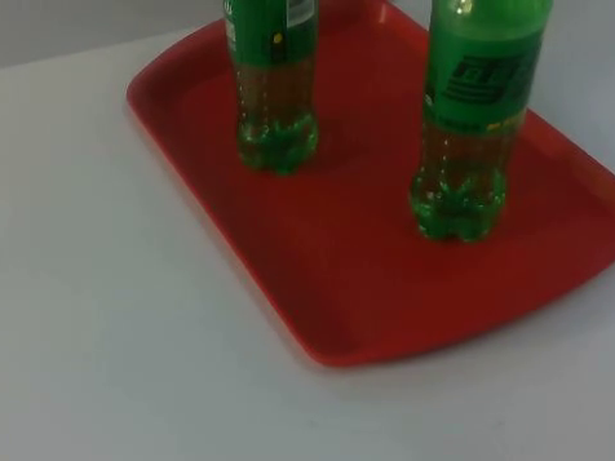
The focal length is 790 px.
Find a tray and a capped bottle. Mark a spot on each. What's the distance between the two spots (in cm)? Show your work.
Tray: pixel (345, 336), depth ~ 49.1 cm
Capped bottle: pixel (474, 116), depth ~ 45.4 cm
Offset in the image plane ~ 14.2 cm
Depth offset = 49.1 - 45.4 = 3.7 cm
Total distance = sqrt(offset in the image plane**2 + depth offset**2) = sqrt(14.2**2 + 3.7**2) = 14.7 cm
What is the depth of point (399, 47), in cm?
68.1
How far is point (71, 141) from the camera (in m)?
0.64
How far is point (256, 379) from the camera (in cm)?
47.9
